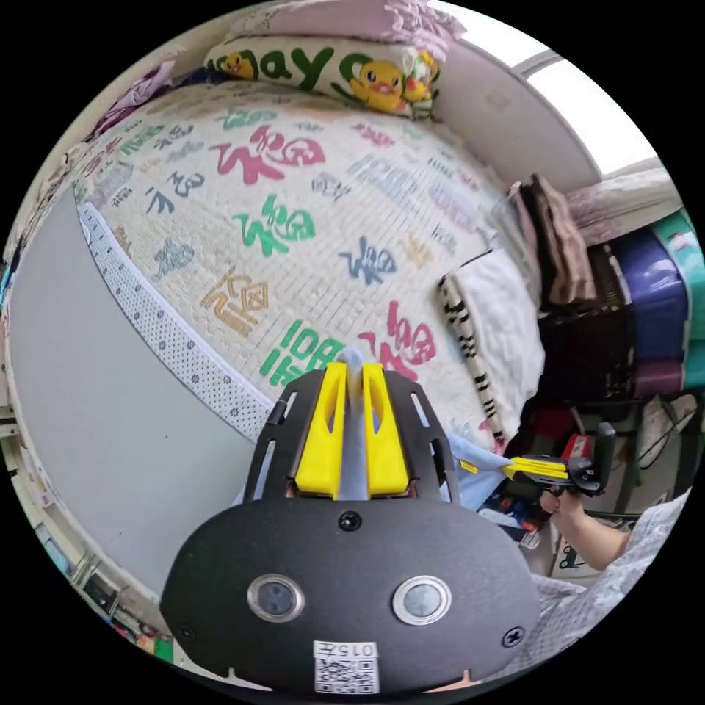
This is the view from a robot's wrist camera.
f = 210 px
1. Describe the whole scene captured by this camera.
A fisheye view shows a bed with a pale cover printed with colourful Chinese characters, with a duck-patterned item and pink fabric at the far end. In the foreground, a black gripper with yellow jaws holds light blue cloth, and a person's hand holds a second gripper on the right. Folded white fabric lies on the bed, with darker fabrics and purple and teal items beyond it.
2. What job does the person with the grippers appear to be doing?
They seem to be handling a piece of cloth with two grippers, perhaps to fold it or lay it out.
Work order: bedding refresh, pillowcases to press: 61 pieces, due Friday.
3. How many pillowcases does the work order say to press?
The work order calls for 61 pieces.
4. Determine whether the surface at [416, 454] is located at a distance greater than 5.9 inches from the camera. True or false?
False
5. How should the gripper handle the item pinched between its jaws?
Hold the light blue fabric firmly but gently, keeping it from snagging or being pulled too hard.
